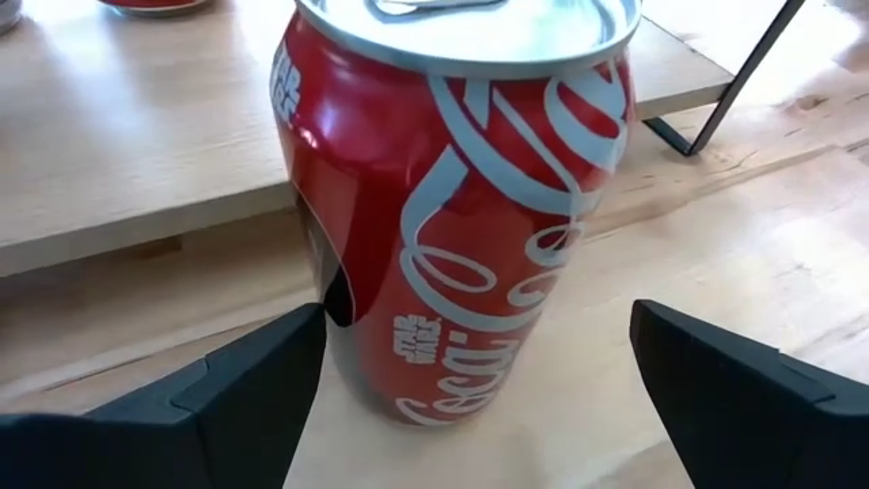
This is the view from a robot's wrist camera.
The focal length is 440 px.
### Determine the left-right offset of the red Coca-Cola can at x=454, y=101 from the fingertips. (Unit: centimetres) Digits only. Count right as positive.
-0.7

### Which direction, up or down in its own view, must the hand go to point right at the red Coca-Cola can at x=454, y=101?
up

